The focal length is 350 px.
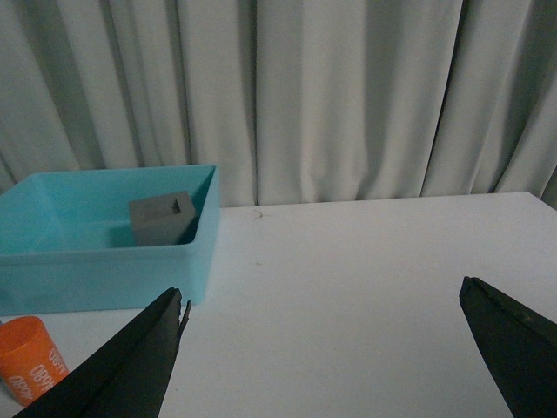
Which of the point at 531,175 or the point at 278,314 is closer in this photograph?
the point at 278,314

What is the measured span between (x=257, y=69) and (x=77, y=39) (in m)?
0.25

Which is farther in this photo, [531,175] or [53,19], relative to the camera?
[531,175]

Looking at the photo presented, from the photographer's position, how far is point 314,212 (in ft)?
2.13

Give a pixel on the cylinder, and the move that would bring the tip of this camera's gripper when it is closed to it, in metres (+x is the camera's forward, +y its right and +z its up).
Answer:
(31,357), offset (0.215, -0.235, -0.110)

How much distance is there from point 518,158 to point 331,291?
46.2 centimetres

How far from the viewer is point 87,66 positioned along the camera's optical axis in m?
0.50

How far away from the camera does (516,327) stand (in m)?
0.08

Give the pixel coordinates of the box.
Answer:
(104,261)

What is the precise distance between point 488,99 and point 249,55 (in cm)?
39.4

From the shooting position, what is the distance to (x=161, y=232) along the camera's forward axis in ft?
1.54

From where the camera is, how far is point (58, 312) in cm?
44.5

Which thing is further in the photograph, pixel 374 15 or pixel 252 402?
pixel 374 15

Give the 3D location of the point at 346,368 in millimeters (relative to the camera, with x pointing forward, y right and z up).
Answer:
(372, 73, -168)

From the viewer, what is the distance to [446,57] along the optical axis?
51.7cm

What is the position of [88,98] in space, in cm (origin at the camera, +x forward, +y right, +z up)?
(53.0, -29.4, 17.7)

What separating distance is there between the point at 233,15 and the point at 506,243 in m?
0.55

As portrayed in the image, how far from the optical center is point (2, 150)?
1.894 ft

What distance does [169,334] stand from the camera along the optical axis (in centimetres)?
9.0
